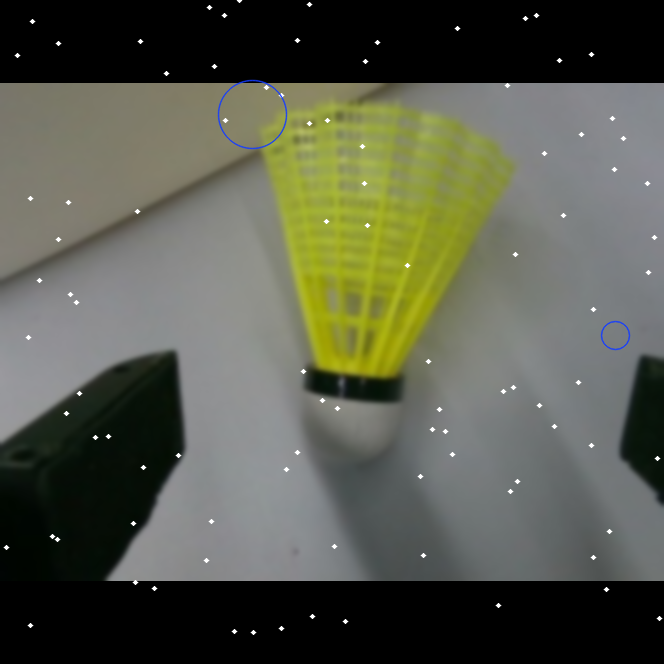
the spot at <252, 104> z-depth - 5.4 in
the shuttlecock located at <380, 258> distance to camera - 4.2 in
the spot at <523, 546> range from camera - 4.5 in
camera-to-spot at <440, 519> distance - 4.8 in
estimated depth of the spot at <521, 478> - 4.7 in
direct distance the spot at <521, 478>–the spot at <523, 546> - 0.7 in
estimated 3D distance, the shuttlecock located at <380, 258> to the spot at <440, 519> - 2.9 in
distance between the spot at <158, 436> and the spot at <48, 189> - 3.7 in
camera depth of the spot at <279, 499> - 5.2 in
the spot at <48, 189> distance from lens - 5.3 in
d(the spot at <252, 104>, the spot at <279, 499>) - 4.6 in
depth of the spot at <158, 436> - 3.2 in
